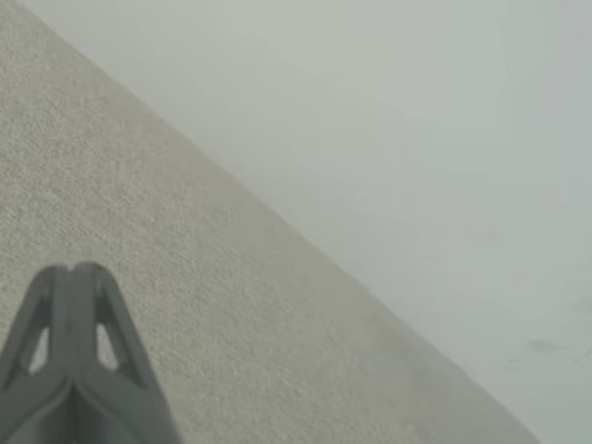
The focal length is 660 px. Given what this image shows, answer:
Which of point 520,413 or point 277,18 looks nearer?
point 277,18

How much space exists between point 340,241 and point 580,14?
1.043 ft

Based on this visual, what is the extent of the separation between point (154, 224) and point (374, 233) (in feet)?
1.628

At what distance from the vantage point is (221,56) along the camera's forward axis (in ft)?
2.145

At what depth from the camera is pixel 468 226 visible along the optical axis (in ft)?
2.686

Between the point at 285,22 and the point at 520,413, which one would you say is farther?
the point at 520,413

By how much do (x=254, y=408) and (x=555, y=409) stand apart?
835 mm

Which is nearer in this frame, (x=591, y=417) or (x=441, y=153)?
(x=441, y=153)

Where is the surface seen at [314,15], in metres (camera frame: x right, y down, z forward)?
(0.014, -0.193, 0.643)

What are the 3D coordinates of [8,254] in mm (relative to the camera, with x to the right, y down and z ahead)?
(-110, 12, 238)

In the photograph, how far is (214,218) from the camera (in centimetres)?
41.0

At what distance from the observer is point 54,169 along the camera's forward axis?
297 millimetres

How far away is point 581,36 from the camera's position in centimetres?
69.5

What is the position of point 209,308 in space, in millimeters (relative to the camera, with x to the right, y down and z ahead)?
(-43, 43, 335)

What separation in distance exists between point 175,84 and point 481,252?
0.412 meters

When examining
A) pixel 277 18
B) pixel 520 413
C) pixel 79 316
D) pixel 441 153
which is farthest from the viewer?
pixel 520 413

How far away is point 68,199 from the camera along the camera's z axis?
0.955 feet

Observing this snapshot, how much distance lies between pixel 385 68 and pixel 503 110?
0.423 feet

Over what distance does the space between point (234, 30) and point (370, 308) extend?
0.956 ft

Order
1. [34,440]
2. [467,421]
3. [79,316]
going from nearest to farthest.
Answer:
[34,440]
[79,316]
[467,421]

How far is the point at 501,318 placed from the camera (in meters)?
0.919

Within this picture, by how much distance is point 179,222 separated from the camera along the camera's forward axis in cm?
36.4

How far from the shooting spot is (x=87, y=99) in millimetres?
373
